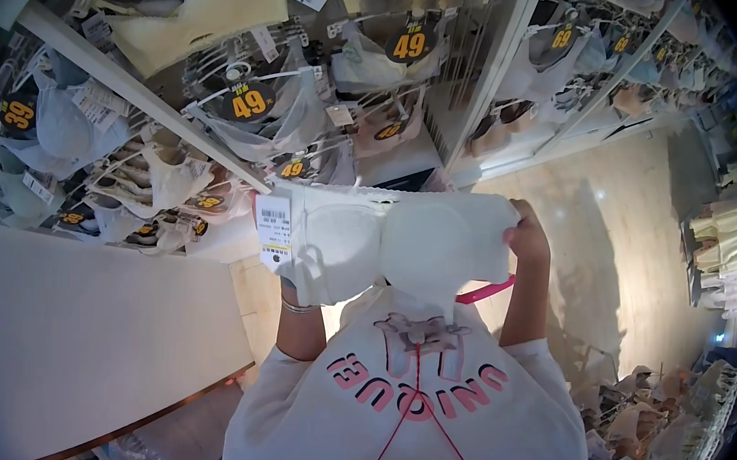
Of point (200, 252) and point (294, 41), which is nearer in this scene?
point (294, 41)

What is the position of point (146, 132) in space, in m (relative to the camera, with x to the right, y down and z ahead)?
(-0.453, -0.207, 0.418)

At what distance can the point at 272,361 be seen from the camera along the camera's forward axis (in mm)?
404

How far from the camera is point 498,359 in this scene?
29.1cm

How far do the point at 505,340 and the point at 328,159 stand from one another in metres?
0.684

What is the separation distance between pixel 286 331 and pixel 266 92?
406 mm

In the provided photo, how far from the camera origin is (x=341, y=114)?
57.7 cm

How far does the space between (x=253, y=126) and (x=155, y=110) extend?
0.702ft

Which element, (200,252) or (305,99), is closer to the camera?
(305,99)

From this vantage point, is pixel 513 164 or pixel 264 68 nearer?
pixel 264 68

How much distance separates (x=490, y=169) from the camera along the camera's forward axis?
1.415 metres

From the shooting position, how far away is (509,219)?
312mm

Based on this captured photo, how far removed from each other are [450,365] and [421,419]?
8.5 cm

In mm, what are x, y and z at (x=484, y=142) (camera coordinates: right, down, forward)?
(402, -300, 873)

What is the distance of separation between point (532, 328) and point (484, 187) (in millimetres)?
1260

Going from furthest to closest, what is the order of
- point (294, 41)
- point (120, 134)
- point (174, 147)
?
point (174, 147) → point (294, 41) → point (120, 134)

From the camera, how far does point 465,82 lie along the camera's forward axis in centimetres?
71.8

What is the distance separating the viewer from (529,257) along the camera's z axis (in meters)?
0.319

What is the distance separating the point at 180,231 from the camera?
851 millimetres

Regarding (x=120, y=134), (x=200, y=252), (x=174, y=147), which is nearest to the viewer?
(x=120, y=134)

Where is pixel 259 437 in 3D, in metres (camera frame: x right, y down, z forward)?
(-0.096, 0.190, 0.189)

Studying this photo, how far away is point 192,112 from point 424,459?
597mm

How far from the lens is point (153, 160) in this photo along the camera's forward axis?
43.7 cm
